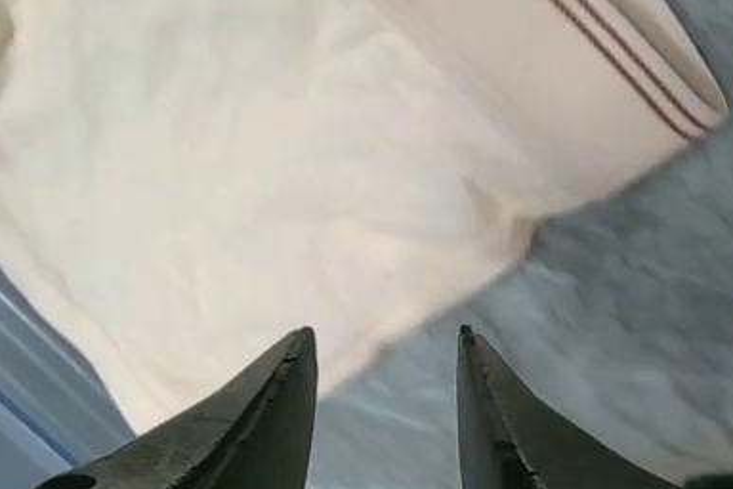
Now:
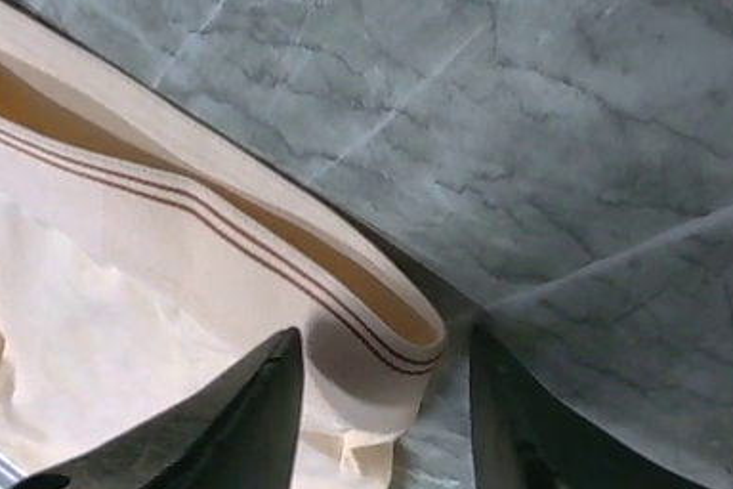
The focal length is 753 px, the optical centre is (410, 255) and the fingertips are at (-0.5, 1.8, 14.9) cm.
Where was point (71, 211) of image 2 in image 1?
out of view
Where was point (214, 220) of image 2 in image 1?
out of view
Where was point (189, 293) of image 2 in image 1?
[423, 15]
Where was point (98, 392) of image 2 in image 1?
[141, 119]
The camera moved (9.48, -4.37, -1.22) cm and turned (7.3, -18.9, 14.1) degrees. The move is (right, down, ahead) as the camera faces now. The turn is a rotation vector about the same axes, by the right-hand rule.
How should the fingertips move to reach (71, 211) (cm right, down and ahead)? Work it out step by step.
In image 1: out of view, so can't triangulate
Estimated depth ~ 17.0 cm
Right of the camera = (x - centre x) * depth / focal length = (71 - 410) * 17.0 / 753 = -7.7 cm
Down from the camera = (y - centre y) * depth / focal length = (211 - 255) * 17.0 / 753 = -1.0 cm
Offset = (right, down, depth) - fingertips = (-7.7, -1.0, 17.0) - (-0.5, 1.8, 14.9) = (-7.2, -2.8, 2.1) cm
Would the fingertips close on that exact spot? no
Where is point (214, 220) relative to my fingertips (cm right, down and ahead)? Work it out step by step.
In image 1: out of view, so can't triangulate
Estimated depth ~ 15.6 cm
Right of the camera = (x - centre x) * depth / focal length = (214 - 410) * 15.6 / 753 = -4.1 cm
Down from the camera = (y - centre y) * depth / focal length = (220 - 255) * 15.6 / 753 = -0.7 cm
Offset = (right, down, depth) - fingertips = (-4.1, -0.7, 15.6) - (-0.5, 1.8, 14.9) = (-3.6, -2.5, 0.7) cm
Would the fingertips close on that exact spot? no
